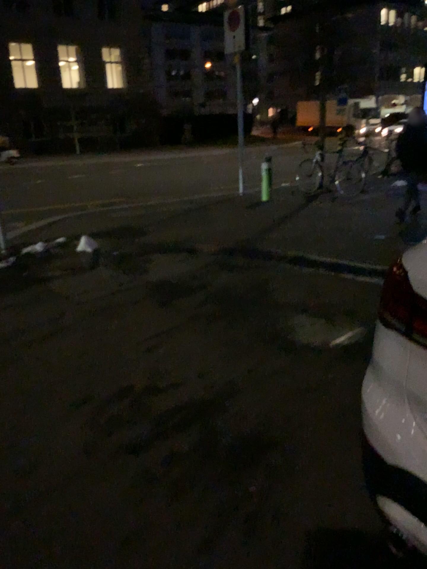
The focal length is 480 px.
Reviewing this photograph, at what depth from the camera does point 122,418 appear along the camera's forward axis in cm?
243

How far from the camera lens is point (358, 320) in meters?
3.58

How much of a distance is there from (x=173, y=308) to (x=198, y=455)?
1773 millimetres

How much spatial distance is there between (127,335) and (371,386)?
87.0 inches

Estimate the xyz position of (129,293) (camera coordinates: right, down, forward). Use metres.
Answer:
(-0.73, 0.13, 4.16)

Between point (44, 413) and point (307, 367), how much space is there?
1520 mm

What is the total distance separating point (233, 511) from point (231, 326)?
1.72m

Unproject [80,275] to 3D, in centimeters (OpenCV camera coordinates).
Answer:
(-128, -3, 461)

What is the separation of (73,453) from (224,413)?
0.76 metres

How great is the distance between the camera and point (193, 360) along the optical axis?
3006mm

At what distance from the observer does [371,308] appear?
151 inches

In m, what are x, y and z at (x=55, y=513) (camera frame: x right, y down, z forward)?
(-0.60, 0.91, 1.84)

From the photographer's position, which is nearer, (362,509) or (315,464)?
(362,509)

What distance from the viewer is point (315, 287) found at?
4.29 m

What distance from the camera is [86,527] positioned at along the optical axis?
5.82 feet

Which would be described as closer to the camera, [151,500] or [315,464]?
[151,500]

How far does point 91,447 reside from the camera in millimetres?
2209

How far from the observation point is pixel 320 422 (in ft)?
7.76

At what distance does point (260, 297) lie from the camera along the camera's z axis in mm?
4012

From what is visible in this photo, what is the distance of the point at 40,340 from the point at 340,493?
2257mm
